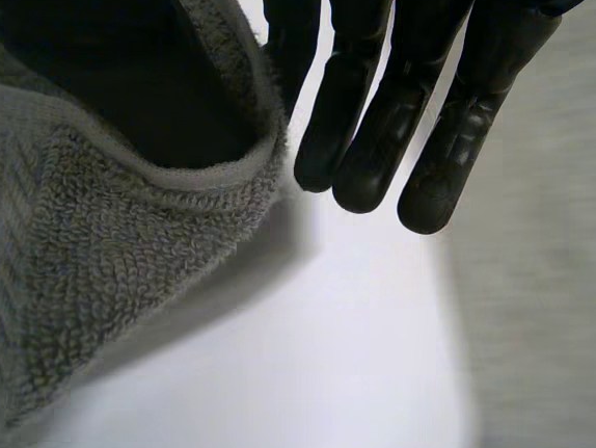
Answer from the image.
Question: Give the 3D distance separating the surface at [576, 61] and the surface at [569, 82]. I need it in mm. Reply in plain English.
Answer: The surface at [569, 82] lies at a distance from the surface at [576, 61] of about 24 millimeters.

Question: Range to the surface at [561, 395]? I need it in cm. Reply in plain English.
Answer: In camera coordinates, the surface at [561, 395] has a depth of 52.9 centimeters.

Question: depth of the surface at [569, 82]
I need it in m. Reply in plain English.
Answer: Looking through the camera, the surface at [569, 82] is about 0.481 meters away.

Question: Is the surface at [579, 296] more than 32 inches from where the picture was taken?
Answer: no

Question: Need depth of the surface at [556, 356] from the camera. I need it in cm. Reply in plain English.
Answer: The surface at [556, 356] sits 52.7 centimeters from the camera.

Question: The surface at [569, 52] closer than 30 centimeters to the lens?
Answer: no

